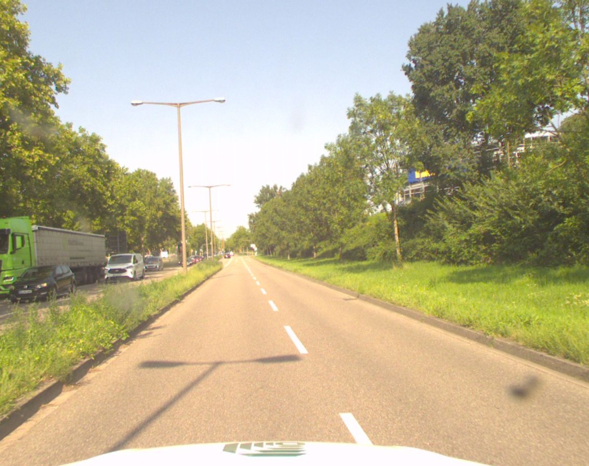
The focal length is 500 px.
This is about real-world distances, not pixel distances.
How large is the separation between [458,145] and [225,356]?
24797 mm

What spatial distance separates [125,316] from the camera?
8913 millimetres

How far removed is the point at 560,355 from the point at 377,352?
2.41m

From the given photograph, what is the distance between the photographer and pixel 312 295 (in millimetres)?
19001

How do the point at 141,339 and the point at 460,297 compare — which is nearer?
the point at 141,339

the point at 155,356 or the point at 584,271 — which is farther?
the point at 584,271

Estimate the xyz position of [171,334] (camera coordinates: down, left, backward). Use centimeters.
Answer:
(200, 250, -984)

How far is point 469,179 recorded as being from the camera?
96.7 ft

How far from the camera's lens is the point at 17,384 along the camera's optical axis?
4.87 meters

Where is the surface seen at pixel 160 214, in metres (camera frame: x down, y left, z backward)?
(-2.65, 20.29, -73.71)

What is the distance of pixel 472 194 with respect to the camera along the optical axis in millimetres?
25896

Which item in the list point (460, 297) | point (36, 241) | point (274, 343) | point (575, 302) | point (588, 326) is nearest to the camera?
point (588, 326)

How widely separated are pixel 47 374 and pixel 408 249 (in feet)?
96.2

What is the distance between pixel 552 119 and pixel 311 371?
35.2ft

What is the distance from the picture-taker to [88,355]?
264 inches

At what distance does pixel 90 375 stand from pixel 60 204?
34.0 meters

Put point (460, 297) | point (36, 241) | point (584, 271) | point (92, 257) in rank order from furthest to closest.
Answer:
point (92, 257) → point (36, 241) → point (584, 271) → point (460, 297)

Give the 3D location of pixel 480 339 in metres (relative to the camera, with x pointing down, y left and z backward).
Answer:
(1.77, -3.05, -8.62)

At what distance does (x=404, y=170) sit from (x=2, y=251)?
20587mm

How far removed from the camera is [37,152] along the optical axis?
22.7m

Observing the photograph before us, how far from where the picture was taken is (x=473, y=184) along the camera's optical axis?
97.5ft

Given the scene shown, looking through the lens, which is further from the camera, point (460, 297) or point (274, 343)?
point (460, 297)

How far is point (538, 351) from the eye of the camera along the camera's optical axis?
7.11 meters
